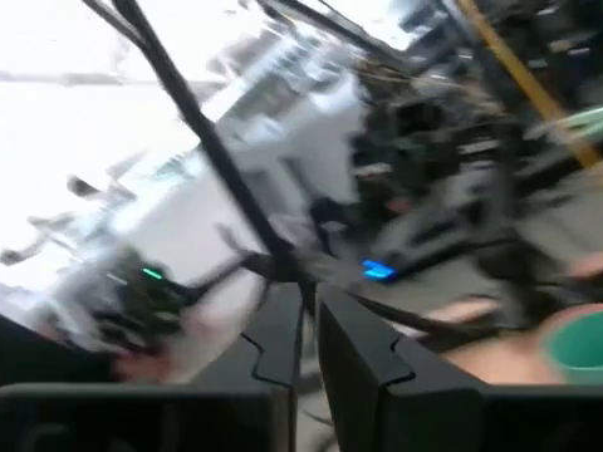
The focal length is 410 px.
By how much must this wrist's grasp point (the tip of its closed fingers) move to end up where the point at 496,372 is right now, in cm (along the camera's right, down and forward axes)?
(29.5, 20.5, 53.0)

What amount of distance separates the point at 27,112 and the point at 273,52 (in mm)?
2739

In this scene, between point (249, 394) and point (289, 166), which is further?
point (289, 166)

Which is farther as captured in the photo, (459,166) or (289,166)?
(289,166)

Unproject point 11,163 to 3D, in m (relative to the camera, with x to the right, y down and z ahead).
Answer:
(-2.526, -0.543, 3.356)

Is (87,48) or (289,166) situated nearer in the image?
(87,48)

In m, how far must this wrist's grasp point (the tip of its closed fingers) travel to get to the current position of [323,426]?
0.73

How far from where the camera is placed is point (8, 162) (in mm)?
3335

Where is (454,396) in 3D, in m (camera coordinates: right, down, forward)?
(0.017, 0.020, 0.048)

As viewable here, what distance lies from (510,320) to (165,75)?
2.527ft

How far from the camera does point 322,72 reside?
16.349 feet

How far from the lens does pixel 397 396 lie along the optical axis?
61mm

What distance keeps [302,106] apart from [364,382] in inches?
204.53

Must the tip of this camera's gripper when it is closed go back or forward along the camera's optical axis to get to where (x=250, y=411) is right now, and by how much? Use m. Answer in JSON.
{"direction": "back", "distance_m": 0.074}

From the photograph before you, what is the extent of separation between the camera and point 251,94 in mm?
4915

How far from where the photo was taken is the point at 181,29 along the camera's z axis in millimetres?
4015

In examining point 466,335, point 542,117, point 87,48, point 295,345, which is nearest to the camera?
point 295,345

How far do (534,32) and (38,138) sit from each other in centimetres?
386.3

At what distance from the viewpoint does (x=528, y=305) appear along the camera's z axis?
69.4 cm

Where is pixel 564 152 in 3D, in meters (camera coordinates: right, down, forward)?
(0.618, -0.173, 0.999)

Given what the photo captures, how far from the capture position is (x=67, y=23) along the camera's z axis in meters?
3.52

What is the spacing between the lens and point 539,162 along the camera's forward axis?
1033 millimetres

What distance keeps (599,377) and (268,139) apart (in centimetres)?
493.1

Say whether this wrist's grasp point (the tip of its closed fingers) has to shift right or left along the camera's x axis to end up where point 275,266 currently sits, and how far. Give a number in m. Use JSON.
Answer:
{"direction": "left", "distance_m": 0.056}

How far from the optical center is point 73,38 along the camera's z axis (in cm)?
358.8

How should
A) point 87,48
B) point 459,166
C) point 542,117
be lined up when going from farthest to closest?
point 87,48
point 542,117
point 459,166

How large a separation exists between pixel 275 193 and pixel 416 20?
8.658 feet
